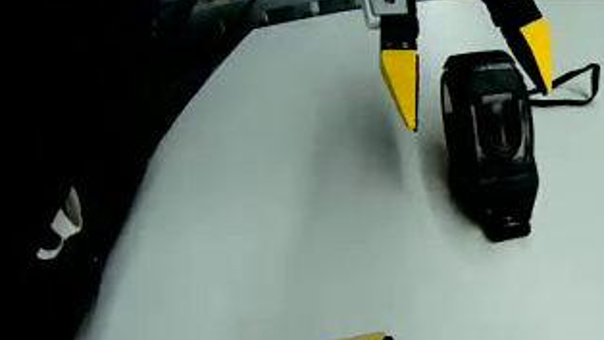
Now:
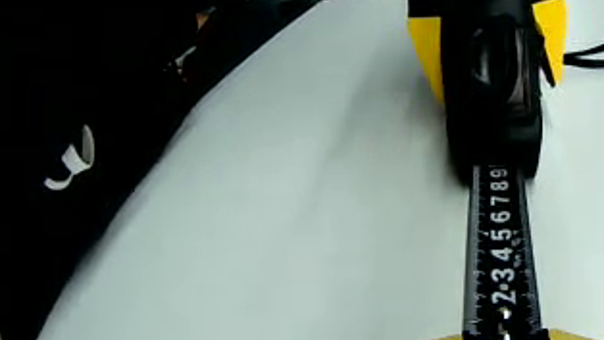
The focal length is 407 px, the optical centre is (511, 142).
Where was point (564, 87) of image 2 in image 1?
hidden
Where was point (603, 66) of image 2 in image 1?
[551, 105]
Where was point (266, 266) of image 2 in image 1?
[305, 314]
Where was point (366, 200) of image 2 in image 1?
[380, 242]
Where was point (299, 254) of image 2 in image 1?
[335, 298]
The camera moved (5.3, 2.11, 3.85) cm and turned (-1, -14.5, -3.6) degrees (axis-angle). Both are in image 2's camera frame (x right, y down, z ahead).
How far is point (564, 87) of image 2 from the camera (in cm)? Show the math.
In image 1: hidden, so can't triangulate
Depth ≈ 27.8 cm
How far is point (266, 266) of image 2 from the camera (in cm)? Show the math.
In image 1: (305, 314)
Lens distortion: too large to triangulate
Depth ≈ 16.1 cm
